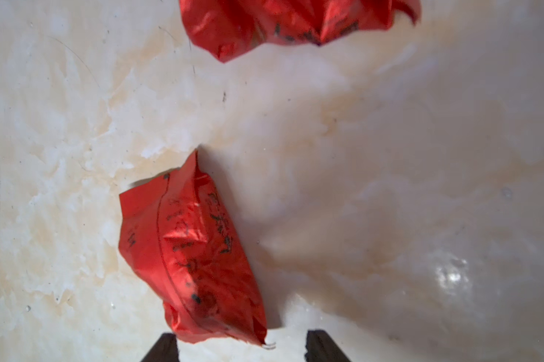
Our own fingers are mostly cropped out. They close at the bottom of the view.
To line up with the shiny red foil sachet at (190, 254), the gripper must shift left.
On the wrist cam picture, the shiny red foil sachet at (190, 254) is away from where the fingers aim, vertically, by 2.9 cm up.
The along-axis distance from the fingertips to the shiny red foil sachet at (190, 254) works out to 1.9 cm.
